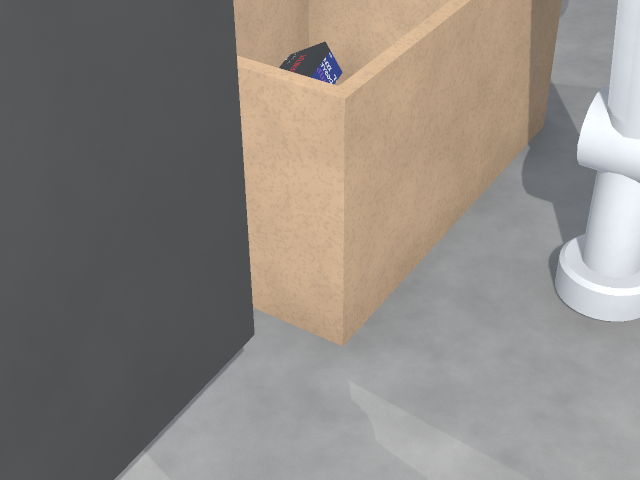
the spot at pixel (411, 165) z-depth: 78 centimeters
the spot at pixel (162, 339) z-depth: 50 centimeters
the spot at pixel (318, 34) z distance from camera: 114 centimeters
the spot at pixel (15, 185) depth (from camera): 37 centimeters
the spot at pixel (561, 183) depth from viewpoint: 96 centimeters
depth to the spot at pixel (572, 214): 92 centimeters
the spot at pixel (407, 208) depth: 80 centimeters
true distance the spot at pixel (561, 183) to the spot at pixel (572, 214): 5 centimeters
